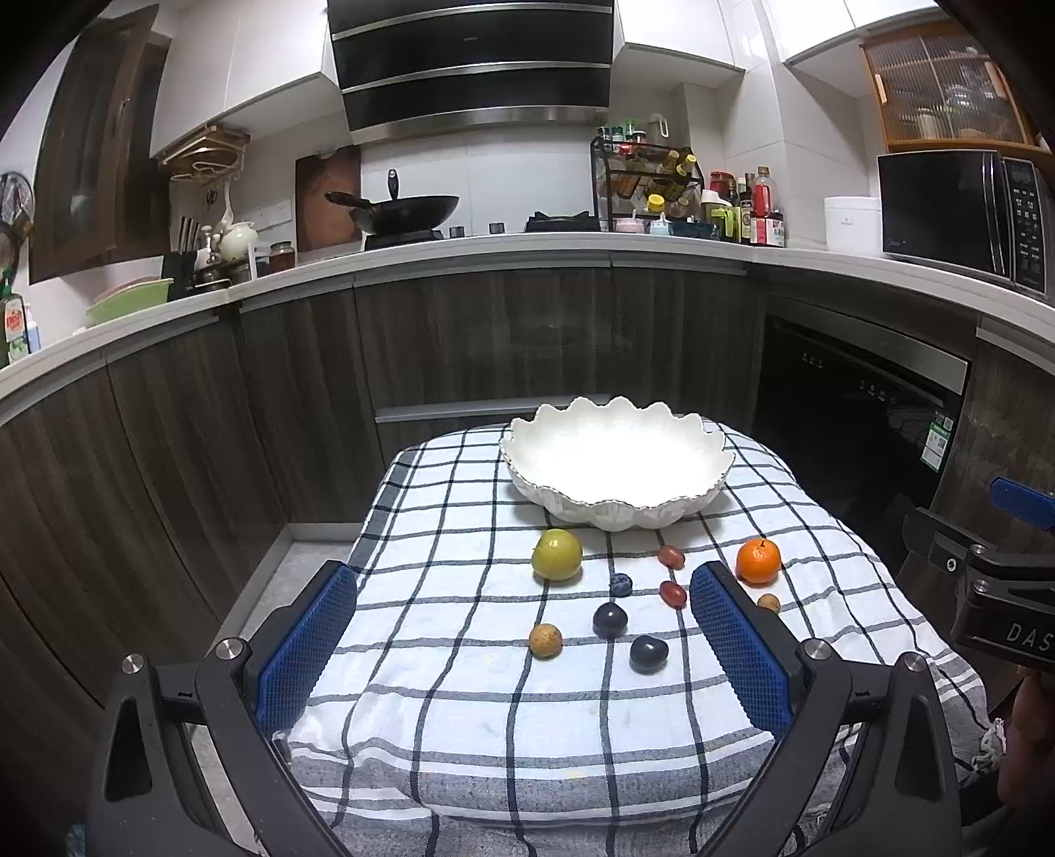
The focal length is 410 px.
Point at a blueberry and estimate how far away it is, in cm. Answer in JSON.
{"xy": [620, 583], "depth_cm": 34.1}
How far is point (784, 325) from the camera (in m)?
0.758
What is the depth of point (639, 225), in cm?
99.8
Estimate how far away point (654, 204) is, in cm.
101.4
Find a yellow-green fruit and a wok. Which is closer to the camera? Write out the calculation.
Yellow-green fruit: at (558, 556), depth ≈ 34.9 cm
Wok: at (403, 211), depth ≈ 90.8 cm
Depths: 34.9 < 90.8
Answer: yellow-green fruit
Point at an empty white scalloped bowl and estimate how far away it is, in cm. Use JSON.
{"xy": [617, 461], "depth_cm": 56.4}
